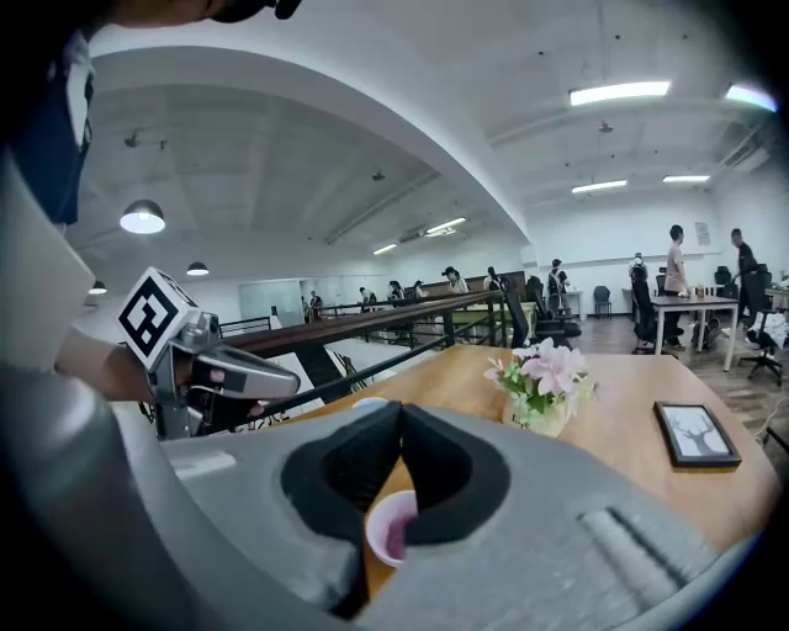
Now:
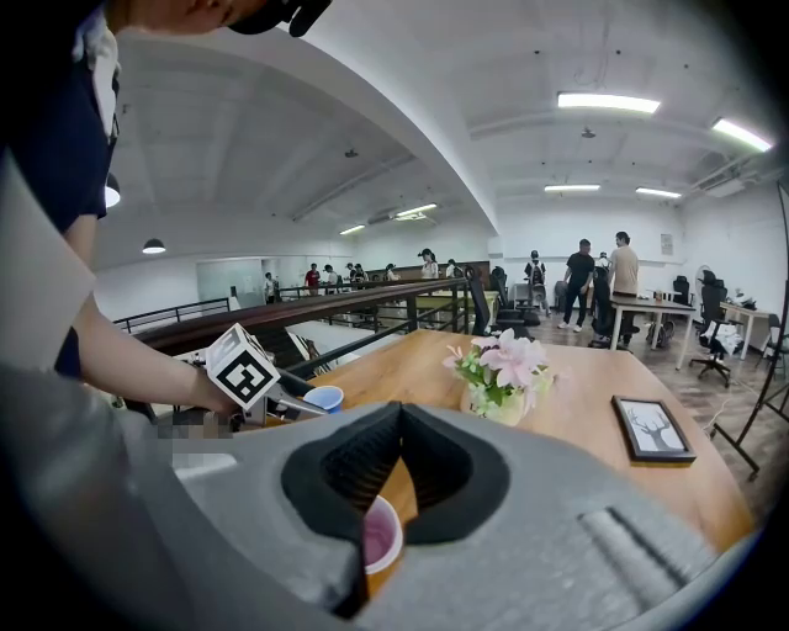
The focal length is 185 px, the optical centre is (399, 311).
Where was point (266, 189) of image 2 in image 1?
[302, 215]
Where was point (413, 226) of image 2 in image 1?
[444, 241]
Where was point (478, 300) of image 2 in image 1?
[516, 312]
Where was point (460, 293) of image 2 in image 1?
[496, 306]
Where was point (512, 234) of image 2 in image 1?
[544, 241]
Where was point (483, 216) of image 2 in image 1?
[513, 225]
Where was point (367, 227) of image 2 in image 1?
[399, 245]
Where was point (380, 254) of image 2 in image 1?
[413, 271]
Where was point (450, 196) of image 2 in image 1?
[478, 208]
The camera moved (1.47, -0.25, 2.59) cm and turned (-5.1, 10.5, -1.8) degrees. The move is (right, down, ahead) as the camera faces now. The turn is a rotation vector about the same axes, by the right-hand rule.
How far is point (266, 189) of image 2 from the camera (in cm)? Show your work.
Same point in image 1: (302, 215)
Lens distortion: too large to triangulate
Depth by eye ≈ 336.2 cm
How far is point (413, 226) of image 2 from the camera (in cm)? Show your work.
Same point in image 1: (444, 241)
Lens distortion: small
With the camera's turn undone = (444, 241) rotated by (5.1, -10.5, 1.8) degrees = (413, 225)
Shift in y = 225 - 226 = -1 px, too small to triangulate
Depth by eye ≈ 567.1 cm
